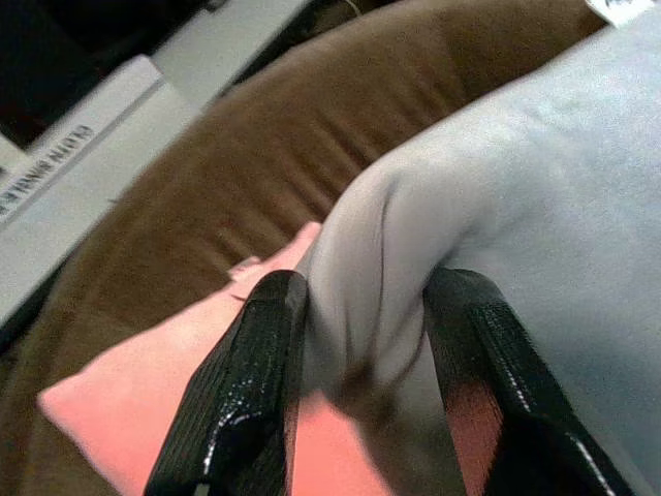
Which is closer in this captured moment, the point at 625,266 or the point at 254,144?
the point at 625,266

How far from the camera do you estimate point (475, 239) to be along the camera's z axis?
0.100 meters

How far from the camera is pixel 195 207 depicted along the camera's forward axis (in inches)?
18.00

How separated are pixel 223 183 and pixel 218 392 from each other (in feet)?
1.404

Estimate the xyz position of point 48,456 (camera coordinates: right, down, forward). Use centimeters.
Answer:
(-23.7, 17.1, 34.7)

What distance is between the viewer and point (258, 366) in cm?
6.5

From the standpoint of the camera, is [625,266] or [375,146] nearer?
[625,266]

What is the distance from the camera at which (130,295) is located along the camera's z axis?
1.377ft

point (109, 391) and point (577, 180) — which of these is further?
point (109, 391)

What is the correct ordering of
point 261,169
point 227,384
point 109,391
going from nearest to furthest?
point 227,384, point 109,391, point 261,169

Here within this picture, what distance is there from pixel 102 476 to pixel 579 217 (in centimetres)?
39.5

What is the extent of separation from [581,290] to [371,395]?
0.056 m

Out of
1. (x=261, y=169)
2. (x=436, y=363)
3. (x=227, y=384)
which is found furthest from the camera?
(x=261, y=169)

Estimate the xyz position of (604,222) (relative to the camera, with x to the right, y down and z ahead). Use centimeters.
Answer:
(6.8, -0.7, 10.6)

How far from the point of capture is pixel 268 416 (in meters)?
0.061

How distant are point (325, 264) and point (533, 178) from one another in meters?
0.057

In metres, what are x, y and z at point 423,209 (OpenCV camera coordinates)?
(0.020, -0.009, 0.093)

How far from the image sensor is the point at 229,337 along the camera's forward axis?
7.2cm

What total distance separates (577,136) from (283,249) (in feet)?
1.206

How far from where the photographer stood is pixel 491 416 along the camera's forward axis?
6.4cm

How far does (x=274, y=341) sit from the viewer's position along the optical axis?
70 mm

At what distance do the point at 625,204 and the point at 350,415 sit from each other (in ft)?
0.292

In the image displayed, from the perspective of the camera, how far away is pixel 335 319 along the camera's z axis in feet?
0.304
